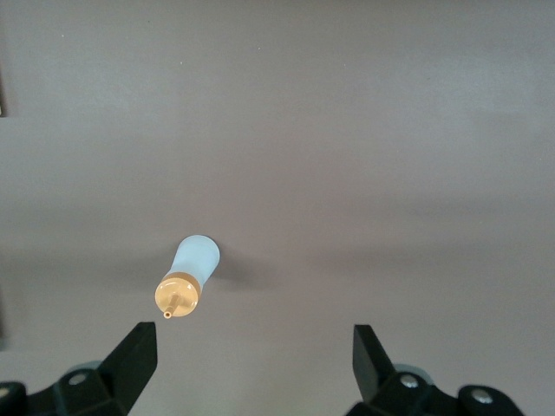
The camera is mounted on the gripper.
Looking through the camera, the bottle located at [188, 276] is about 422 millimetres away.
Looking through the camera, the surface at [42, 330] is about 590 millimetres away.
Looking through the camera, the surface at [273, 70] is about 504 millimetres away.
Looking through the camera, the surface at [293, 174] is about 539 millimetres away.
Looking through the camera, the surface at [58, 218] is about 547 millimetres away.
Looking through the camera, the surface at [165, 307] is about 412 millimetres away.
